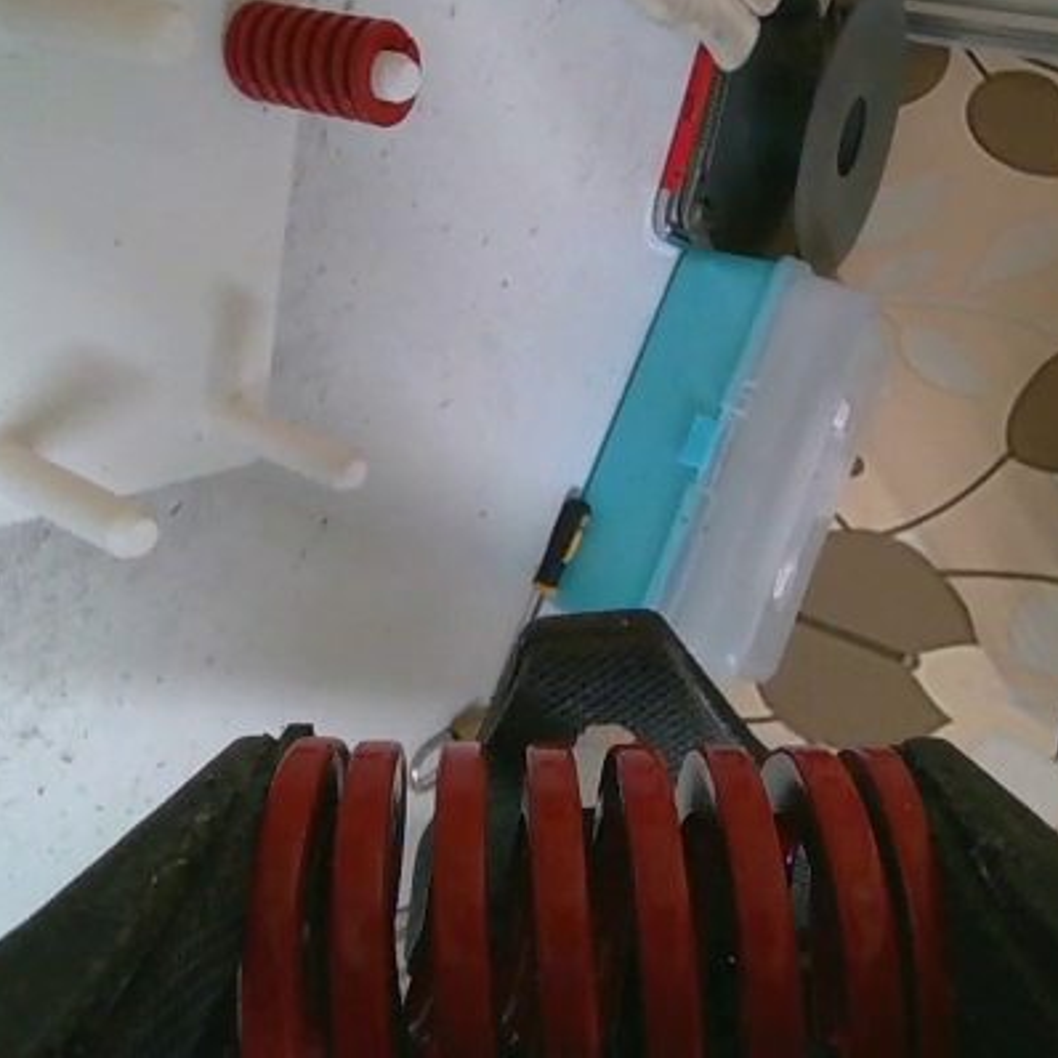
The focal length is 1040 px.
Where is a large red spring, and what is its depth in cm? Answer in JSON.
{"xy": [586, 891], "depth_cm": 7.6}
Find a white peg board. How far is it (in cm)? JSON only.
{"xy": [51, 237], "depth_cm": 28.0}
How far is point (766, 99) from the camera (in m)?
0.681
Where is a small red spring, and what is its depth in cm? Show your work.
Position in the image: (322, 59)
Endpoints: (312, 113), (329, 11)
Size in pixels = sqrt((329 - 312)^2 + (113 - 11)^2) = 103 px
Physical size ≈ 2.9 cm
Depth = focal length * physical size / size in pixels = 1040 * 2.9 / 103 = 29.3 cm
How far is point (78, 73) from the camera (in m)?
0.273
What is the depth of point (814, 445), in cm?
64.7
